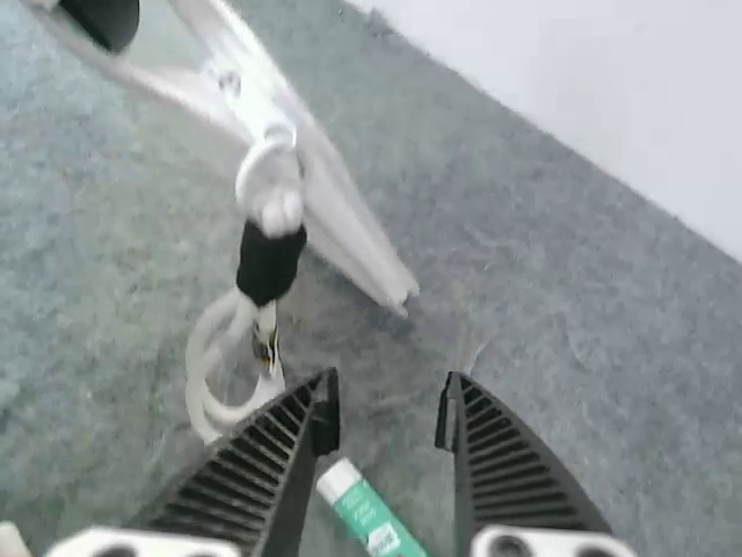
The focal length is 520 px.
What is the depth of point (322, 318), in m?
0.301
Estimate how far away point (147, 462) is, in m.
0.247
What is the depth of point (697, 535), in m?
0.267
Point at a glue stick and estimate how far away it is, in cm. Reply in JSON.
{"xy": [361, 515], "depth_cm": 24.4}
